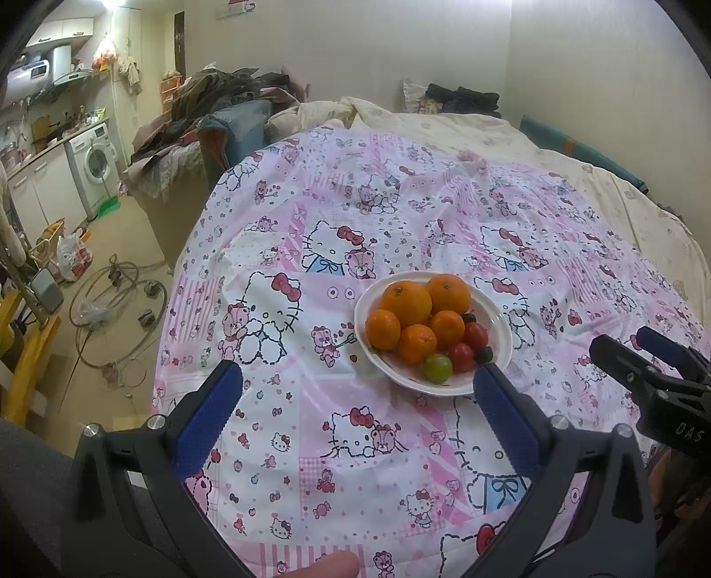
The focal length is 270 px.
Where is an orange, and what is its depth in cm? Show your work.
Pixel: (408, 299)
Endpoints: (390, 285), (427, 319)
Apparent size = √((427 − 390)² + (319 − 285)²) = 50 px
Physical size ≈ 5.8 cm
Distance = focal length × physical size ÷ apparent size = 270 × 5.8 ÷ 50 = 31.3 cm
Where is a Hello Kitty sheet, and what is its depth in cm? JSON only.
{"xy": [327, 458], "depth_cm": 20.2}
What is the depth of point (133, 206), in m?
1.585
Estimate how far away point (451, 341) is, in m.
0.296
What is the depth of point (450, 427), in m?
0.237
